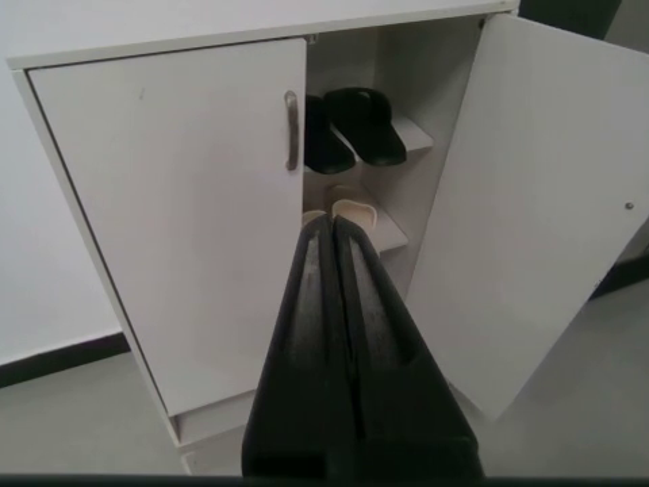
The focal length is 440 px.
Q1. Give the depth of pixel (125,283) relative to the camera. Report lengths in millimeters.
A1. 575 millimeters.

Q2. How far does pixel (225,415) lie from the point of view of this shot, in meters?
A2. Somewhere near 0.997 meters.

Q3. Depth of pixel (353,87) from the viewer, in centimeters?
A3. Somewhere near 88.9 centimeters.

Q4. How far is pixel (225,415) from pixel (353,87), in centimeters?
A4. Straight line: 76.6 centimeters.

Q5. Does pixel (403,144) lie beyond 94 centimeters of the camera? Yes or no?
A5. No

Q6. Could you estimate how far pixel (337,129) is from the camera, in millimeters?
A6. Its depth is about 769 millimeters.

